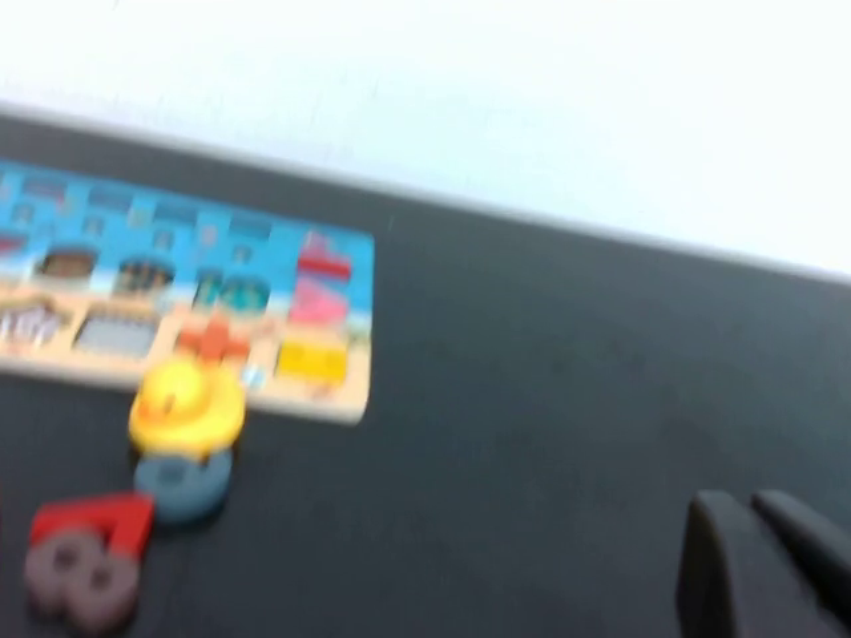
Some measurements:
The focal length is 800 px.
<question>Tell me if the yellow duck is wider than 8cm.</question>
<answer>no</answer>
<question>How far off is the yellow duck from whoever took this picture? I need it in cm. Leave out the unit.</question>
<answer>32.9</answer>
